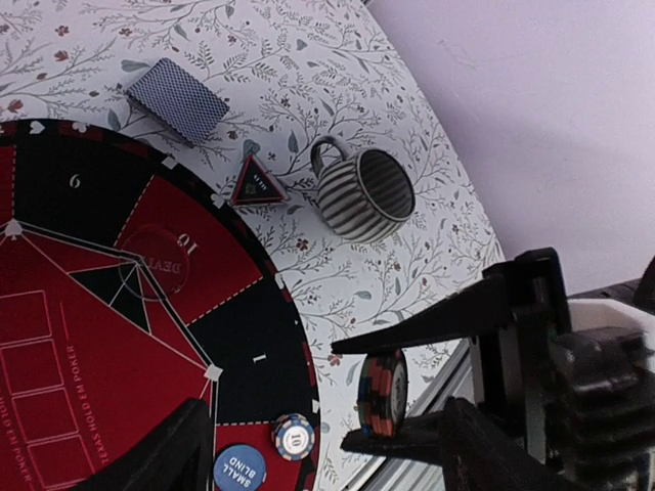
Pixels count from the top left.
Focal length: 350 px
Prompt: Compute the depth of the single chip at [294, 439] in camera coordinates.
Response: 27.4 centimeters.

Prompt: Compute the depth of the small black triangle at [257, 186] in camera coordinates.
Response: 34.1 centimeters.

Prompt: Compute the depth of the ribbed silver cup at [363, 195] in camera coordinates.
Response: 32.6 centimeters.

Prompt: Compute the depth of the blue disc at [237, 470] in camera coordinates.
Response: 24.5 centimeters.

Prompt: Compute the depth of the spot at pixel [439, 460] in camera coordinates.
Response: 11.7 centimeters.

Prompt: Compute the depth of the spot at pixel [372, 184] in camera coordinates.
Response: 37.4 centimeters.

